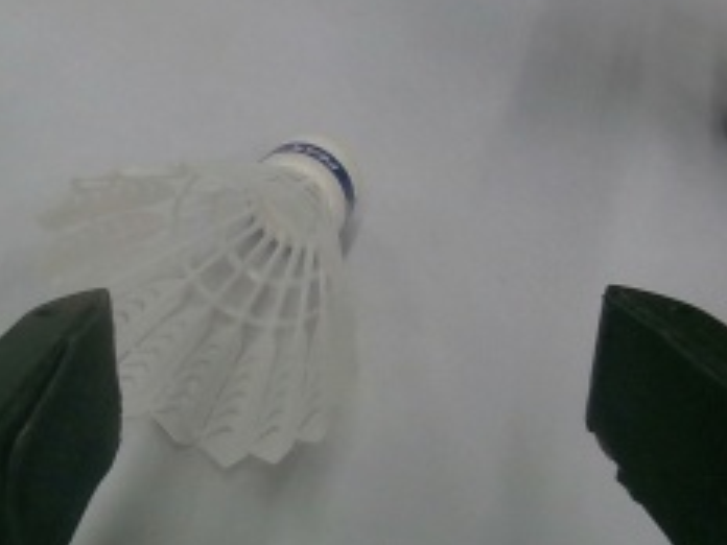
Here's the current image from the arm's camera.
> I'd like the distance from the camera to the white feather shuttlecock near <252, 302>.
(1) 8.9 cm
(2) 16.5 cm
2
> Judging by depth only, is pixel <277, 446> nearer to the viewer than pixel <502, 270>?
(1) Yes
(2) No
1
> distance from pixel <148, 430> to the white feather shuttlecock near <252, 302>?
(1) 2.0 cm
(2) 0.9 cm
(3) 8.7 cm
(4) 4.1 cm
4
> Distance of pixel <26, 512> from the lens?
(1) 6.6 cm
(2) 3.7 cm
1
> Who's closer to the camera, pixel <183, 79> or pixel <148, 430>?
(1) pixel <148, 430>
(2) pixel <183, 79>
1
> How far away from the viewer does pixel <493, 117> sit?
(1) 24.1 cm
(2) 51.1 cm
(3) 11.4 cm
1
